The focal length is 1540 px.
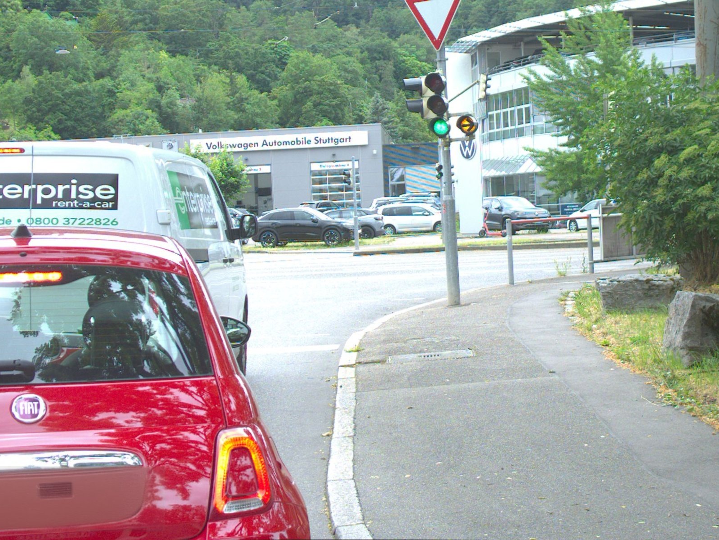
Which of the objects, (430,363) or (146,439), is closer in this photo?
(146,439)

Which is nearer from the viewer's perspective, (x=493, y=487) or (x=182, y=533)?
(x=182, y=533)

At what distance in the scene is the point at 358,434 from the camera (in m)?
9.98

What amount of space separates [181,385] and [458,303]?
1685cm

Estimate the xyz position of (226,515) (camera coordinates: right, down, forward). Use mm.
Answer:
(-368, 675, 4260)

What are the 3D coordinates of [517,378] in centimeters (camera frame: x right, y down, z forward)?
(123, 84, 1200)

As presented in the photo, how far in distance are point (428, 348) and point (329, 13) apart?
77.9ft

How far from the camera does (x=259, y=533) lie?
423cm

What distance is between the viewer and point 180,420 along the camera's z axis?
4.28 metres

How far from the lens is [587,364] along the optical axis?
1258cm

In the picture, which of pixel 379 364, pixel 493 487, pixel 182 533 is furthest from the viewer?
pixel 379 364

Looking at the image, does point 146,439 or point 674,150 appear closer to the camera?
point 146,439

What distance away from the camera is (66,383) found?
6207 millimetres

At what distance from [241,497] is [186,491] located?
0.16 metres

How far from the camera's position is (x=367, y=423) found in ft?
34.0

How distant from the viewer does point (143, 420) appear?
4233mm

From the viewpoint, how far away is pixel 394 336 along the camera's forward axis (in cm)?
1618

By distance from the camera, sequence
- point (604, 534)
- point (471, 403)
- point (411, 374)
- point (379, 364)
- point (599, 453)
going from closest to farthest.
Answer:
point (604, 534) → point (599, 453) → point (471, 403) → point (411, 374) → point (379, 364)

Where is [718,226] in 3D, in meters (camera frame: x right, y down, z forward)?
(4.12, -0.50, 17.72)

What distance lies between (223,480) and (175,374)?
1.23 feet

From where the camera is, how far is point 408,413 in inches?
419

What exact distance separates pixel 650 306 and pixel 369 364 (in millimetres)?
3447

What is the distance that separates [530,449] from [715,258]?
1037 centimetres
